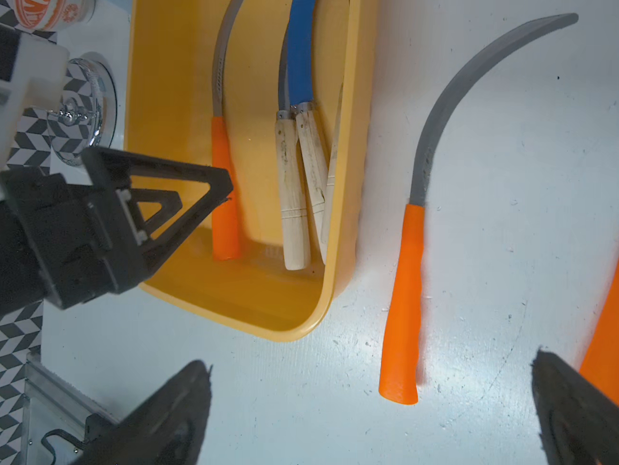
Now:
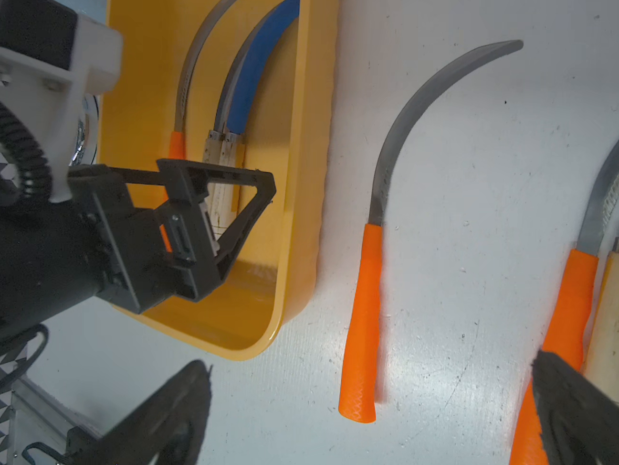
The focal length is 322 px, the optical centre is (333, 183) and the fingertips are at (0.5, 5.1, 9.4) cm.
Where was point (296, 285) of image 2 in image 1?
[340, 266]
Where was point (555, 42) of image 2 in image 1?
[612, 15]
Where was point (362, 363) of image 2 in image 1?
[403, 346]
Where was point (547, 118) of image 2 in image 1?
[603, 93]
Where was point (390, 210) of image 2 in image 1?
[432, 191]
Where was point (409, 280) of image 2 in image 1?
[452, 261]
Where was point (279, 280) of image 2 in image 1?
[329, 262]
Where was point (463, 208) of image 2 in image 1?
[511, 187]
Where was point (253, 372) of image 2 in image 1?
[284, 356]
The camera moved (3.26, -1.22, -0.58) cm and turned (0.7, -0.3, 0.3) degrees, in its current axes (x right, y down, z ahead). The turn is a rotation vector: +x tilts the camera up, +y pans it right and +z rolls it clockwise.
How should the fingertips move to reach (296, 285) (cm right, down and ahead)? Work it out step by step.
Same point in image 1: (340, 266)
Lens distortion: small
Corrected for the turn = (340, 266) rotated by (-0.7, 0.3, -0.3) degrees = (342, 270)
Parallax in x = 342 − 296 = 46 px
Pixels from centre = 342 − 333 = 9 px
Depth = (focal length × move right − pixels from centre × move ahead) ÷ parallax = (322 × 3.26 − 9 × (-0.58)) ÷ 46 = (1049.72 − (-5.22)) ÷ 46 = 1054.94 ÷ 46 = 22.9 cm
Right of the camera ≈ -2.7 cm
Down from the camera ≈ 6.7 cm
Offset = (right, down, depth) − fingertips = (-2.7, 6.7, 22.9) − (0.5, 5.1, 9.4) = (-3.2, 1.6, 13.5) cm
Would the fingertips close on that exact spot? no
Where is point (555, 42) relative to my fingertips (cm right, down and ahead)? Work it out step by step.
Same point in image 1: (612, 15)
Lens distortion: small
Corrected for the turn = (612, 15) rotated by (-0.7, 0.3, -0.3) degrees = (612, 18)
Parallax in x = 612 − 555 = 57 px
Pixels from centre = 612 − 333 = 279 px
Depth = (focal length × move right − pixels from centre × move ahead) ÷ parallax = (322 × 3.26 − 279 × (-0.58)) ÷ 57 = (1049.72 − (-161.82)) ÷ 57 = 1211.54 ÷ 57 = 21.3 cm
Right of the camera ≈ 14.7 cm
Down from the camera ≈ -8.7 cm
Offset = (right, down, depth) − fingertips = (14.7, -8.7, 21.3) − (0.5, 5.1, 9.4) = (14.2, -13.8, 11.9) cm
Would the fingertips close on that exact spot? no
